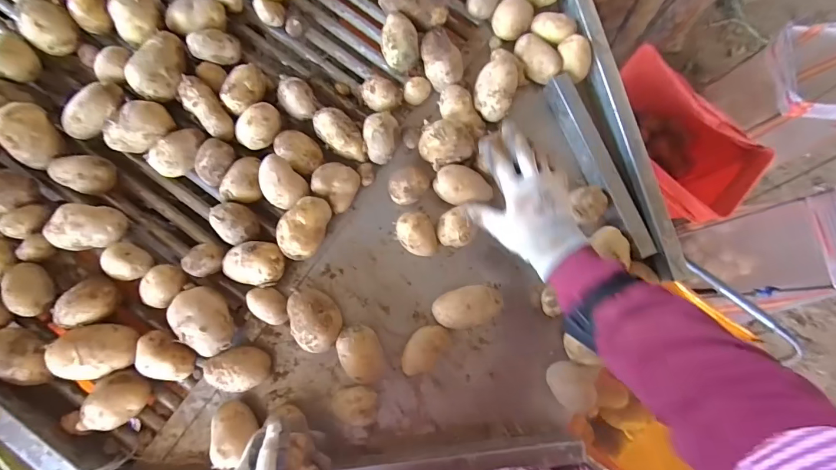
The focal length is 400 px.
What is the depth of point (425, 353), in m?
0.51
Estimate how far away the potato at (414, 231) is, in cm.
54.9
